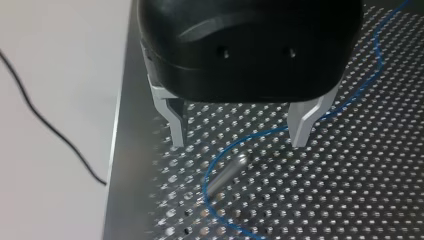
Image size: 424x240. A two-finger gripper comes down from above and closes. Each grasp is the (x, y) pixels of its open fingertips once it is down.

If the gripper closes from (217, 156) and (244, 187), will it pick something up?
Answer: Yes

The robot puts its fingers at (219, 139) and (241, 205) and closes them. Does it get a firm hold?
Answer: Yes

